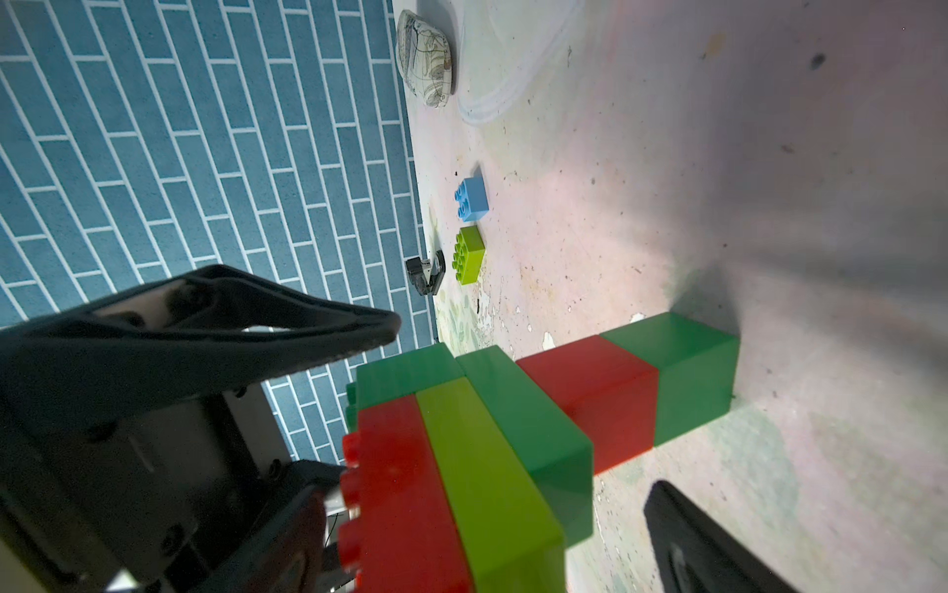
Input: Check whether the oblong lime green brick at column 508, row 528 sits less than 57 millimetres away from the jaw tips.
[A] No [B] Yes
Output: B
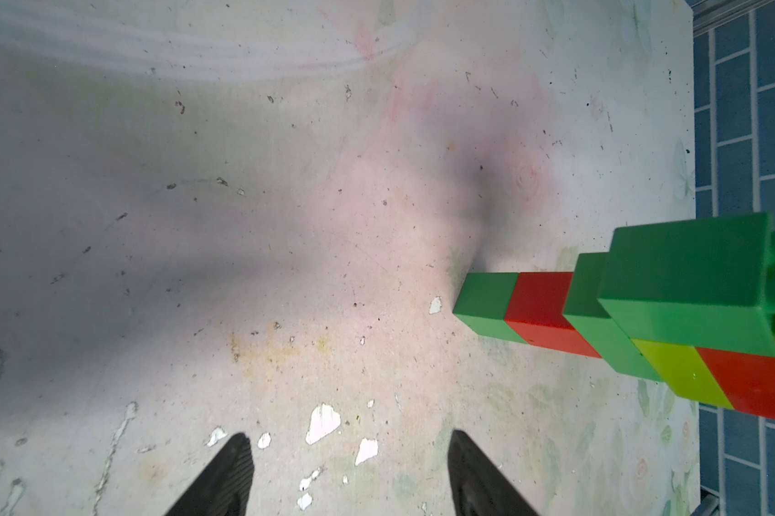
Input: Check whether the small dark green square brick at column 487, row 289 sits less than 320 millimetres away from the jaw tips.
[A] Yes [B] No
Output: A
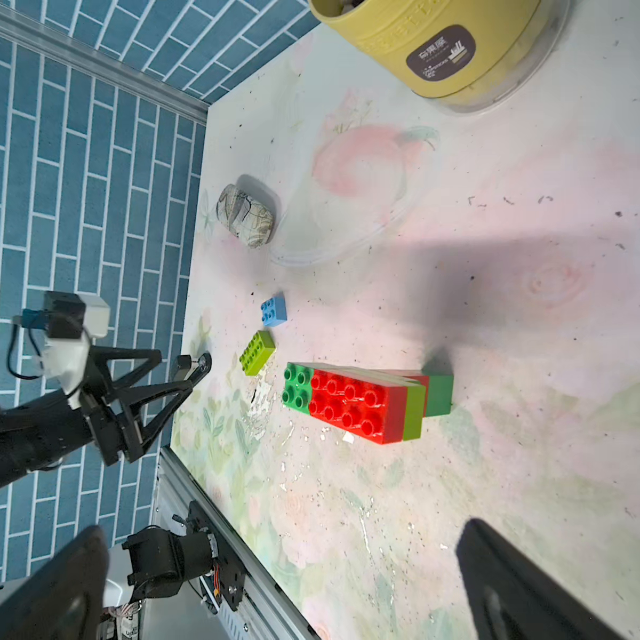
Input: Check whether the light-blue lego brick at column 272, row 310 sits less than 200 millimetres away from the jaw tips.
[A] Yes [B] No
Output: B
